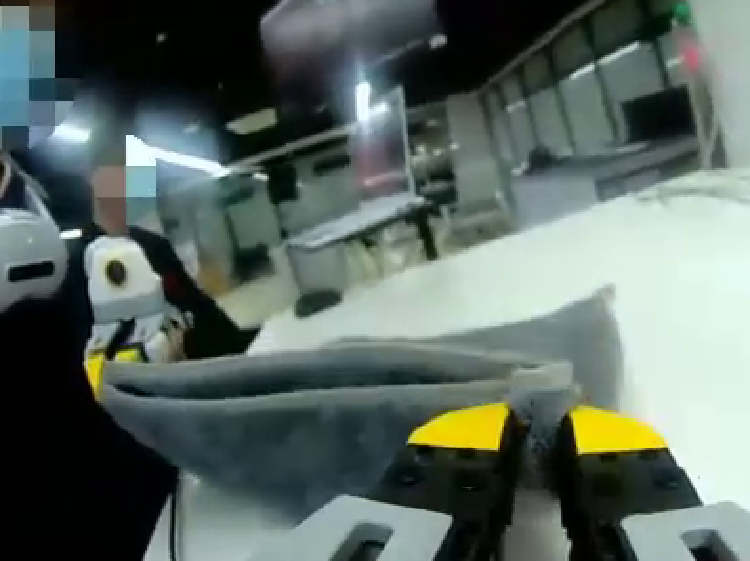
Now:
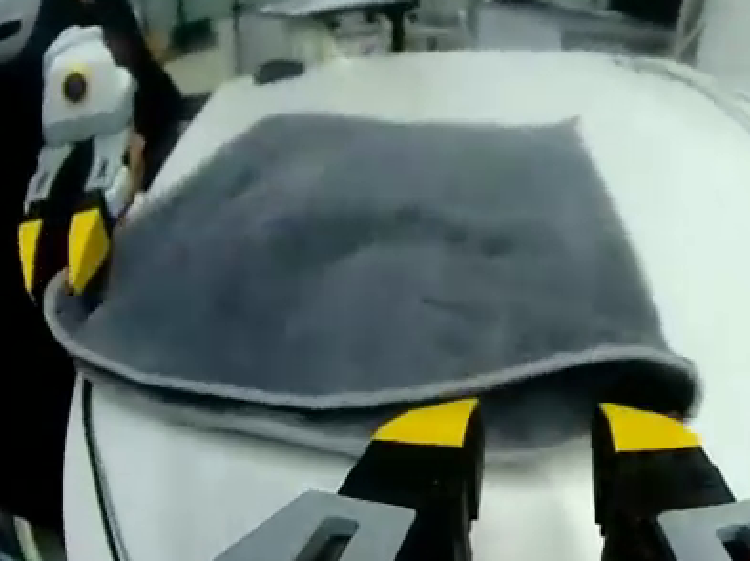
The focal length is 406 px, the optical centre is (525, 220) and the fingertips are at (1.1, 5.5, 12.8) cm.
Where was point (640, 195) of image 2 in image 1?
[662, 338]
